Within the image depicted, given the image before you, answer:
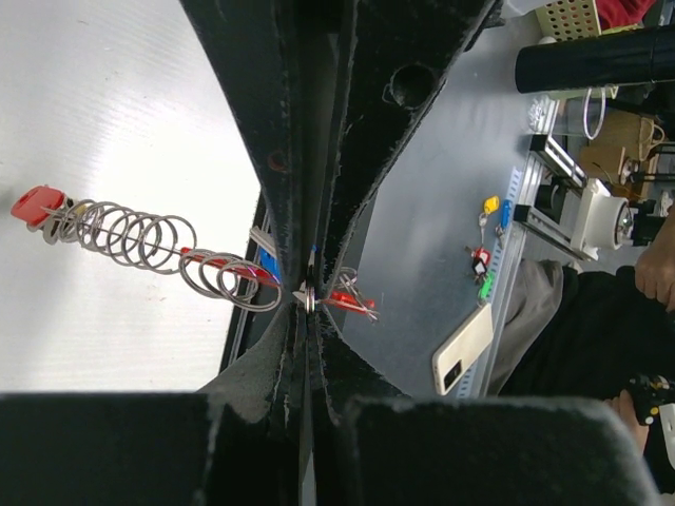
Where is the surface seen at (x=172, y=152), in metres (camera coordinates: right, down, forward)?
(-0.125, -0.076, 0.341)

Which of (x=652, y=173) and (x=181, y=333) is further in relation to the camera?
(x=652, y=173)

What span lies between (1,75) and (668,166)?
4714mm

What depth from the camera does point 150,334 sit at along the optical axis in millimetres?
352

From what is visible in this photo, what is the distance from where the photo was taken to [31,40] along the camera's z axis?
0.869 ft

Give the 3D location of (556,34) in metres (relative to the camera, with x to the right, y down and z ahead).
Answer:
(0.346, -0.346, 0.741)

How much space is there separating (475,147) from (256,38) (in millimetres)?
637

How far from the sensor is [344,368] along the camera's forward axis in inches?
3.53

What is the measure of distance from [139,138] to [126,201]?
4.7cm

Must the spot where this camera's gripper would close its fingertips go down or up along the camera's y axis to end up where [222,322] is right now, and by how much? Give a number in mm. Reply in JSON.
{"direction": "down", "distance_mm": 41}

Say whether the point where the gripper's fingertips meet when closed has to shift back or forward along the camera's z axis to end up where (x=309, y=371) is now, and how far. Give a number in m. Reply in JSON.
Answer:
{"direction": "back", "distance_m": 0.055}

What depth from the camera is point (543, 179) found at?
88.0cm

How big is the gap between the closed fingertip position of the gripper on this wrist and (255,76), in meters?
0.082

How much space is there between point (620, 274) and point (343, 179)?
1159 millimetres

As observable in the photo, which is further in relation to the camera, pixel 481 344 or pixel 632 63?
pixel 481 344

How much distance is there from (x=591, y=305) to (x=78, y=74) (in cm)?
107.2

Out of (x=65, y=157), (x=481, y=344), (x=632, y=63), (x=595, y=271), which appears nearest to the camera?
(x=65, y=157)

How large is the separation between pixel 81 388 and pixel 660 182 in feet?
15.239

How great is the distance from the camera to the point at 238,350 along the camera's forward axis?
42.0 centimetres

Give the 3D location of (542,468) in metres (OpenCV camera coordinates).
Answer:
(0.014, 0.014, 0.031)

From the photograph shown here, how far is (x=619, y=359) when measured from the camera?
94.7cm

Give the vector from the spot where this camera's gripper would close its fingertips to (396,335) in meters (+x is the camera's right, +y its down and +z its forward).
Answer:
(0.085, 0.088, 0.452)

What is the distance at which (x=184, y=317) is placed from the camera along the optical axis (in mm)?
371

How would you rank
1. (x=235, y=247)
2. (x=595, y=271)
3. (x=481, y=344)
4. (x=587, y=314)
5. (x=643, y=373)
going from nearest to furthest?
(x=235, y=247) < (x=481, y=344) < (x=643, y=373) < (x=587, y=314) < (x=595, y=271)

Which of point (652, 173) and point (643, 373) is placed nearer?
point (643, 373)

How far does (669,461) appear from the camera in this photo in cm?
82.7

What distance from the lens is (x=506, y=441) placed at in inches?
1.26
